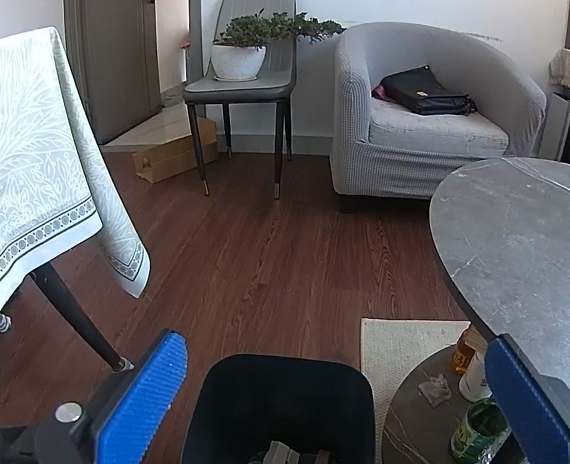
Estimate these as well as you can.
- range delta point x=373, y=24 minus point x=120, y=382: 1291mm
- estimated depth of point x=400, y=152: 1128mm
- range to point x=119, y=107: 2290mm
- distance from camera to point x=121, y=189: 1608mm
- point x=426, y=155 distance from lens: 1120mm
